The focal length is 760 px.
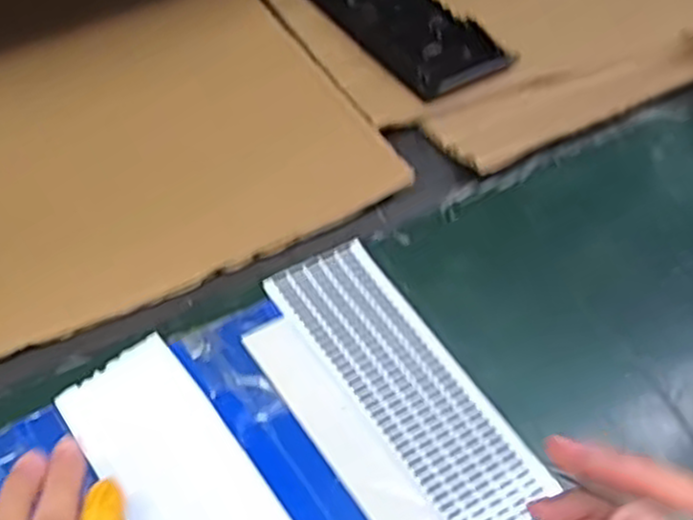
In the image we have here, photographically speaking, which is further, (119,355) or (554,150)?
(554,150)

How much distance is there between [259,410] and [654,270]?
260 mm

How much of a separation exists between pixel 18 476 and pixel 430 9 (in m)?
0.439

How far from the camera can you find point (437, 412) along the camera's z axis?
0.406m

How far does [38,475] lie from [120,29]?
0.392 m

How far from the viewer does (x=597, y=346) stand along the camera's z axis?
456mm

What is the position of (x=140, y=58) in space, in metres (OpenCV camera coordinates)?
(-0.149, -0.142, 0.552)

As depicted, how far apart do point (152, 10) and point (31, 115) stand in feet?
0.405

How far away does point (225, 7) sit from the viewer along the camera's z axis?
567 millimetres

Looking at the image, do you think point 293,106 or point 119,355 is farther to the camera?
point 293,106

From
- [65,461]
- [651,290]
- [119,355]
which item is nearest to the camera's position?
[65,461]

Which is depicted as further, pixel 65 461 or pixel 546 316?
pixel 546 316

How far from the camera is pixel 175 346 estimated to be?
37.9cm

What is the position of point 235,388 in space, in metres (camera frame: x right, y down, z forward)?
(-0.055, 0.064, 0.374)

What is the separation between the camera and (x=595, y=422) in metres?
0.424

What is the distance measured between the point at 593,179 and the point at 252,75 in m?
0.226

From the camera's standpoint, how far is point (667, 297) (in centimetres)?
49.0

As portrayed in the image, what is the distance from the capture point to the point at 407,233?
0.476m

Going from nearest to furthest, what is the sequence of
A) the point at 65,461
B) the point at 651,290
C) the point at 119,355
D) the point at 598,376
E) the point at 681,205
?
the point at 65,461, the point at 119,355, the point at 598,376, the point at 651,290, the point at 681,205

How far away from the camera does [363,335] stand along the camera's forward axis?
16.67 inches

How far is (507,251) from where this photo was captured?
485 mm

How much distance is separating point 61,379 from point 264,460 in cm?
11.2

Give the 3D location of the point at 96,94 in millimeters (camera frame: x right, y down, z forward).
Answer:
(-178, -117, 537)
